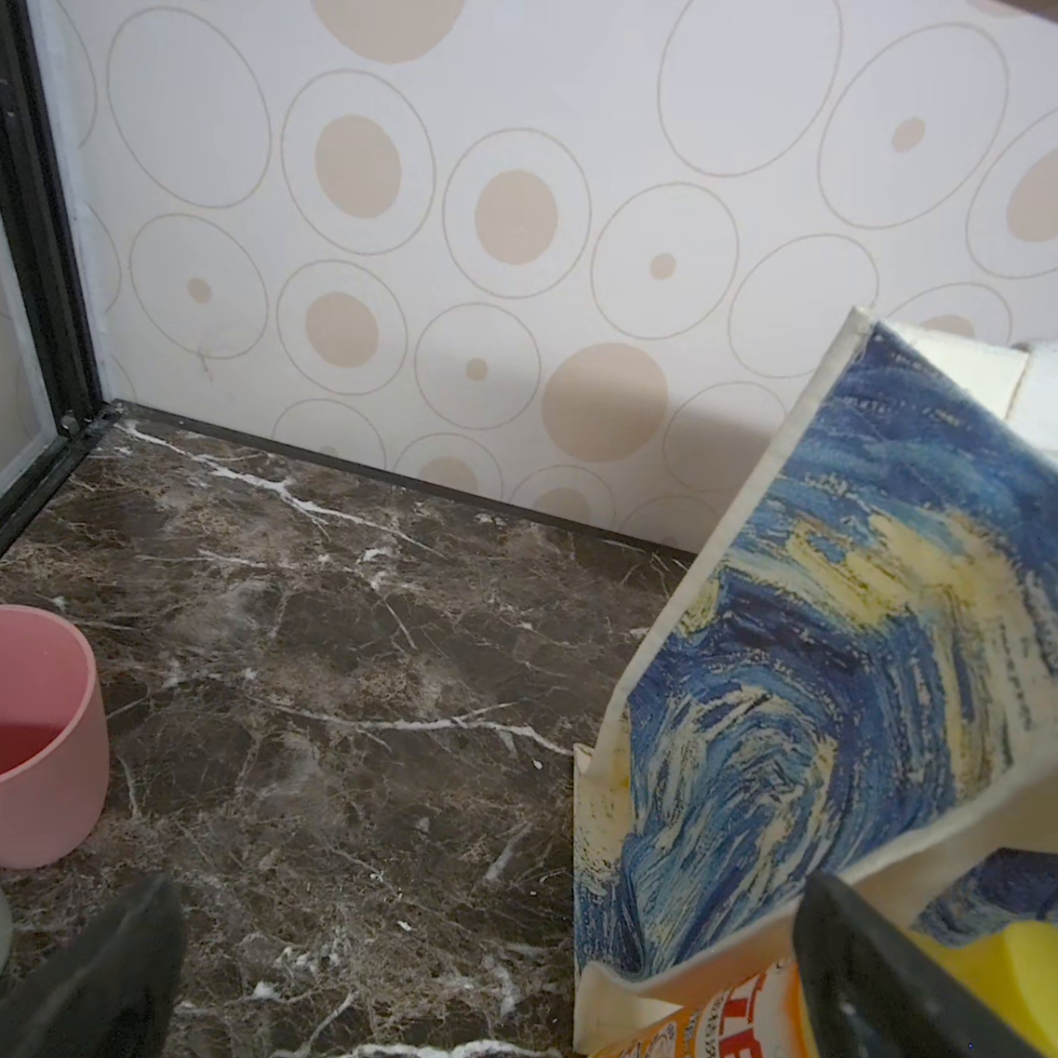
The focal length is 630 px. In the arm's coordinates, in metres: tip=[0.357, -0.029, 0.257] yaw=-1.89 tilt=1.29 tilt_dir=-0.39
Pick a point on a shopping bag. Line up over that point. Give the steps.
Shopping bag: at (857, 629)
Spot straight below the gripper: below the picture
Gap right in the picture ≈ 0.117 m
Gap up in the picture ≈ 0.087 m
Picture right, in the arm's axes = (cos(yaw), sin(yaw)) = (cos(-1.89), sin(-1.89)) = (-0.314, -0.949)
Picture up, in the arm's axes = (-sin(yaw), cos(yaw)) = (0.949, -0.314)
Move = gap right × picture right + gap up × picture up = 0.117 × (-0.314, -0.949) + 0.087 × (0.949, -0.314) = (0.046, -0.138) m
Goal = tip + move = (0.357, -0.029) + (0.046, -0.138) = (0.403, -0.167) m
Distance to move = √(0.046² + (-0.138)²) = 0.145 m
Lined up to begin with (within 0.02 m)? 0.145 ≥ 0.02, so no
